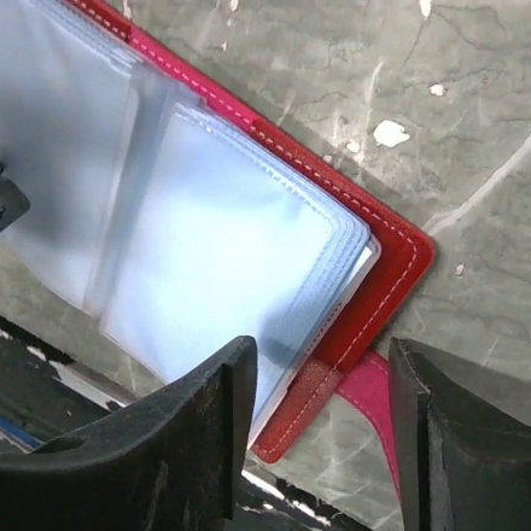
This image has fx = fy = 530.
Tell me whether the card holder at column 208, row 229 is left or right of the end effector.
Left!
